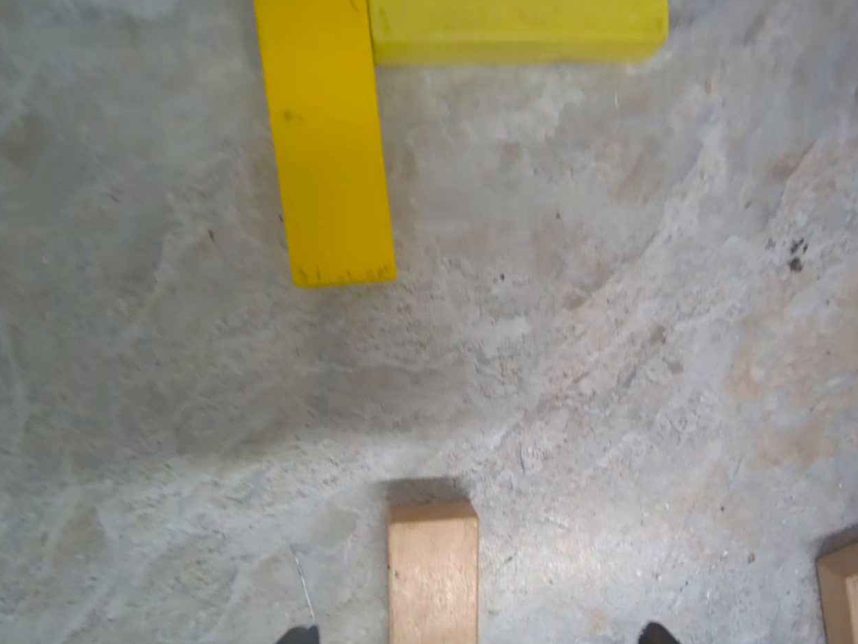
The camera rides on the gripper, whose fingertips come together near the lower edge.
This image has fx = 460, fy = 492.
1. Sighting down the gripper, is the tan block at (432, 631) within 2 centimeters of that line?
no
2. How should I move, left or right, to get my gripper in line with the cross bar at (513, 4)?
right
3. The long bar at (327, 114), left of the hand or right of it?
left
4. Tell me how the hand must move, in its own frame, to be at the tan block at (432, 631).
left 1.4 centimeters; down 4.7 centimeters; forward 3.6 centimeters
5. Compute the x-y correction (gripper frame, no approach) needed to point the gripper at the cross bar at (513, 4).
right 1.0 centimeters; up 11.6 centimeters
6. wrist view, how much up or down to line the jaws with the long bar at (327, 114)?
up 9.0 centimeters
